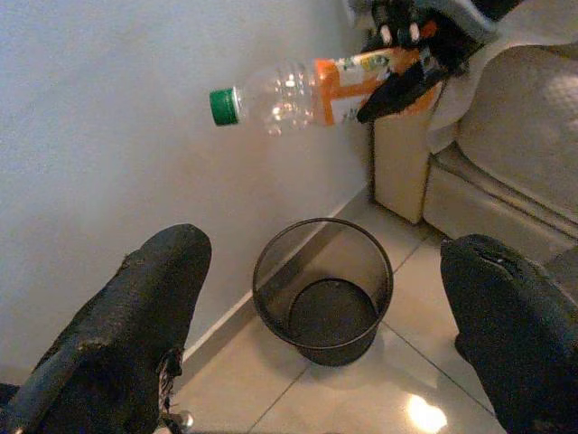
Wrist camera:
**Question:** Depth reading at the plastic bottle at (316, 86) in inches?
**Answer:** about 11.5 inches

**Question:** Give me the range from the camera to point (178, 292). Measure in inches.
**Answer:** about 3.1 inches

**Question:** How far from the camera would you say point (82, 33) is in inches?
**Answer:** about 13.5 inches

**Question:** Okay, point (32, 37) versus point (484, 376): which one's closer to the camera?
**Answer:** point (484, 376)

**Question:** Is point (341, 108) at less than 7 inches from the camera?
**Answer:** no

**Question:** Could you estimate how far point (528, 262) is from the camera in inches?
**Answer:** about 3.1 inches

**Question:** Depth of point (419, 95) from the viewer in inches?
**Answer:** about 11.4 inches

